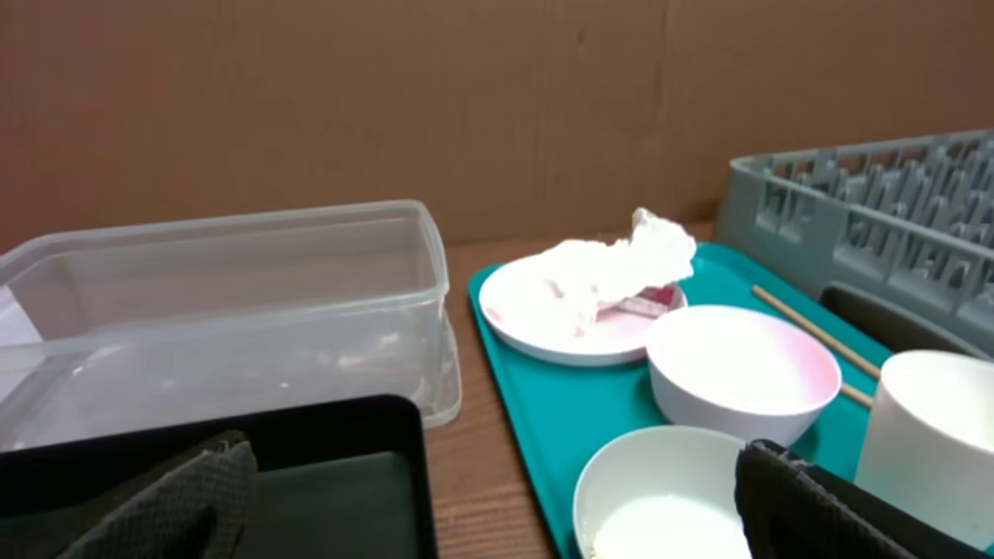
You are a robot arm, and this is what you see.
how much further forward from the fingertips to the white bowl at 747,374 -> In the pointing direction, the distance still to close between the jaws and the white bowl at 747,374 is 232 millimeters.
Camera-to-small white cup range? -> Measured from the camera, the small white cup is 228 millimeters away.
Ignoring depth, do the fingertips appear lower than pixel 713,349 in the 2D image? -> Yes.
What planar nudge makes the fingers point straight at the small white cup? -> You point straight at the small white cup after moving 196 millimeters to the right and 101 millimeters down.
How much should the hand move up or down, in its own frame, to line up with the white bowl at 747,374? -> The TCP, moving up or down in the gripper's own frame to center on the white bowl at 747,374, needs to go 153 millimeters down.
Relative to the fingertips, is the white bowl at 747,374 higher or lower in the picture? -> The white bowl at 747,374 is higher in the picture.
